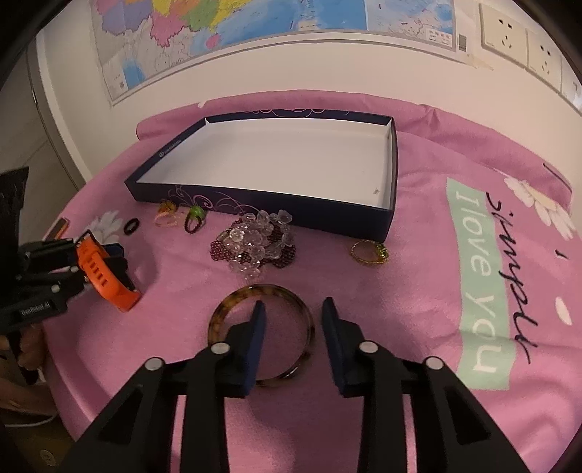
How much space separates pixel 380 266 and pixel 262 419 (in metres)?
0.117

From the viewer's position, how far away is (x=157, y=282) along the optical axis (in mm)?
154

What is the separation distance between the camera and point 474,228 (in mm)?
147

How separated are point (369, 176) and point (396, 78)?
210 mm

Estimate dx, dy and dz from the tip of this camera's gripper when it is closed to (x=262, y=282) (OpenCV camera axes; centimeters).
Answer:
(-2.1, -1.6, 1.4)

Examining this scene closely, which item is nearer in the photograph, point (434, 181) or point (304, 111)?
point (434, 181)

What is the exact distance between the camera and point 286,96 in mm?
312

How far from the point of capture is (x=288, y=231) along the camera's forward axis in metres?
0.149

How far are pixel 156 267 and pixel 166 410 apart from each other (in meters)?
0.139

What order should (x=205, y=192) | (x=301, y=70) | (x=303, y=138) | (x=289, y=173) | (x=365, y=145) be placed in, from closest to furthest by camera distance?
(x=205, y=192) → (x=289, y=173) → (x=365, y=145) → (x=303, y=138) → (x=301, y=70)

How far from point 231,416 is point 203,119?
397 mm

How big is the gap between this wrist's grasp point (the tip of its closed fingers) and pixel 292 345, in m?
0.020

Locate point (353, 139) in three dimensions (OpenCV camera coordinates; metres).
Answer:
(0.077, -0.141, 0.248)

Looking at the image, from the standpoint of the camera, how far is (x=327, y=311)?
0.354 ft

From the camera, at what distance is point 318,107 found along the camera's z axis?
1.002ft

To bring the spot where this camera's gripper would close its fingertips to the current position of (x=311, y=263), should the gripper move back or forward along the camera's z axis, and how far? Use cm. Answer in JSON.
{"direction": "forward", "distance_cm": 1.9}

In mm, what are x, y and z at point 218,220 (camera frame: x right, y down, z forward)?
(-64, -28, 187)

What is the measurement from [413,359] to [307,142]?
250 mm

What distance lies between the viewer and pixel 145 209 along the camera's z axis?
221 mm

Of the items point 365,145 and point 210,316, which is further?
point 365,145

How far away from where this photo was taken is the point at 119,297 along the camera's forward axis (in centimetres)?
12.0

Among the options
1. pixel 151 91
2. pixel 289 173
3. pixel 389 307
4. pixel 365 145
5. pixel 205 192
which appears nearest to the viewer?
pixel 389 307

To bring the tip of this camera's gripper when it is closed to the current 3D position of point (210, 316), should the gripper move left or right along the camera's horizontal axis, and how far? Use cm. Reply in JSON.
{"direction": "left", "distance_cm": 5.3}

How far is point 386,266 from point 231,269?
0.347ft

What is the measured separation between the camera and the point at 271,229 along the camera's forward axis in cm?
14.8

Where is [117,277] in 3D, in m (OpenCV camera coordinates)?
(-0.138, 0.020, 0.137)

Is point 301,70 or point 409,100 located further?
point 301,70
